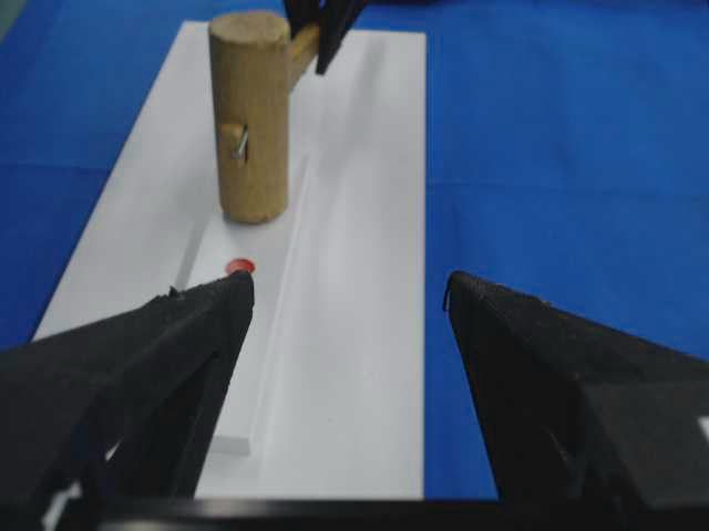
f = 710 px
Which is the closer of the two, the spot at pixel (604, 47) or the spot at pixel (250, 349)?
The spot at pixel (250, 349)
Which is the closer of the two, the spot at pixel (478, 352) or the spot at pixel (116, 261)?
The spot at pixel (478, 352)
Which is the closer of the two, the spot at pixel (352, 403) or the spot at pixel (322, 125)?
The spot at pixel (352, 403)
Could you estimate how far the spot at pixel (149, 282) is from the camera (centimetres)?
43.7 cm
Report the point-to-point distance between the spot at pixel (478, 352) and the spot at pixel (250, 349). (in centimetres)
25.5 cm
